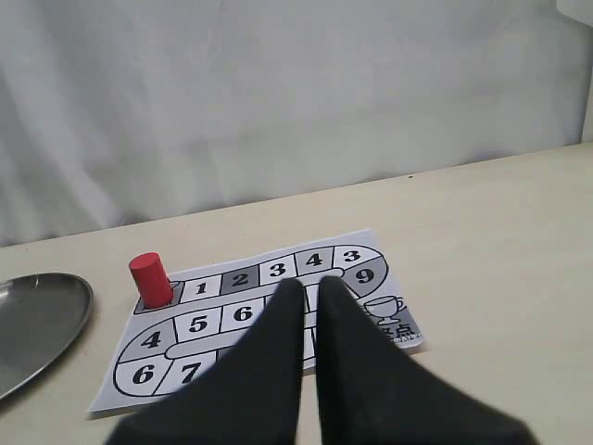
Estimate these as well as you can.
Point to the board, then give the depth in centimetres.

<199, 324>, 48 cm

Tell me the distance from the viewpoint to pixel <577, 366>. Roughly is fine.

34 cm

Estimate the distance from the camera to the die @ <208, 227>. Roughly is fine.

can't see any die

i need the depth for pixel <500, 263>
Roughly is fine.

47 cm

